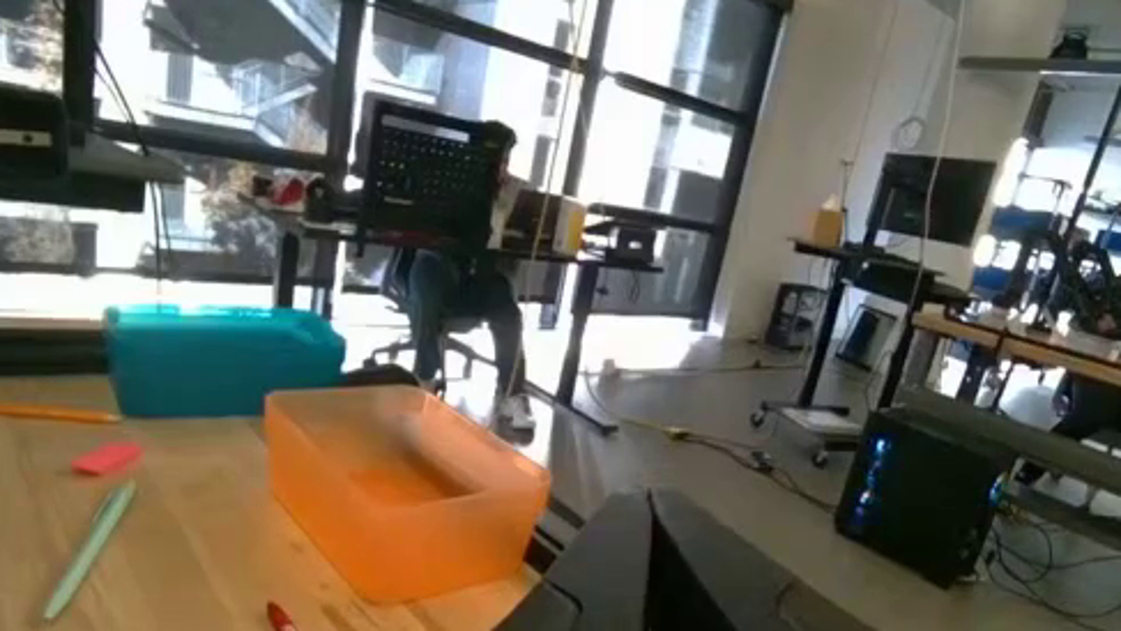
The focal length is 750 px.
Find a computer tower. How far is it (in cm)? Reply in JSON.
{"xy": [924, 487], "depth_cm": 262.4}
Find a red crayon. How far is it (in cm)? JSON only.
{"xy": [284, 627], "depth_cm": 38.3}
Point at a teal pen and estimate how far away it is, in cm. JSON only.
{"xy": [111, 512], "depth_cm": 45.1}
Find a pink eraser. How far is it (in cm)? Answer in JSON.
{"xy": [111, 457], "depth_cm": 52.0}
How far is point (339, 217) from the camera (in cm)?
248.6
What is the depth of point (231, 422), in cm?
62.4
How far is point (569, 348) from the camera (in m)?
3.69
